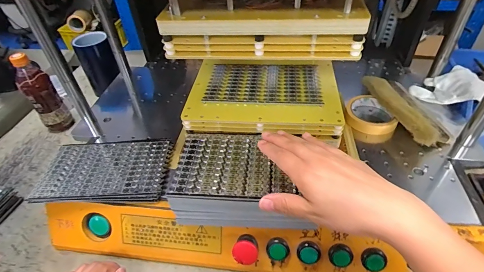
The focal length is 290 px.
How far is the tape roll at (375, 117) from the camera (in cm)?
54.5
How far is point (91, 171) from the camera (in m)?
0.471
